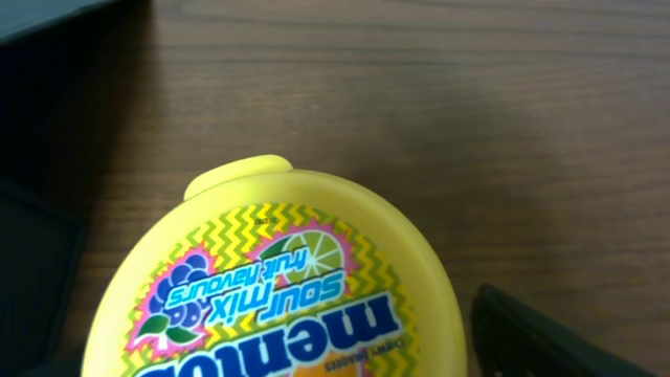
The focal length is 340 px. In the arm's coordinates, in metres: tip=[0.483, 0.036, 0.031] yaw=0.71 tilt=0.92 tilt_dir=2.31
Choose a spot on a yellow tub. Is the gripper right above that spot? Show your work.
Yellow tub: at (283, 282)
Going straight down, the gripper lands at: (331, 311)
Gap right in the image ≈ -0.009 m
Gap up in the image ≈ 0.001 m
Image right, in the arm's axes = (cos(yaw), sin(yaw)) = (cos(0.71), sin(0.71)) = (0.758, 0.652)
Image up, in the arm's axes = (-sin(yaw), cos(yaw)) = (-0.652, 0.758)
Move = gap right × image right + gap up × image up = -0.009 × (0.758, 0.652) + 0.001 × (-0.652, 0.758) = (-0.007, -0.005) m
New position = tip + move = (0.483, 0.036) + (-0.007, -0.005) = (0.476, 0.031) m
Length of the move = √((-0.007)² + (-0.005)²) = 0.009 m
Lined up (within 0.02 m)? 0.009 < 0.02, so yes
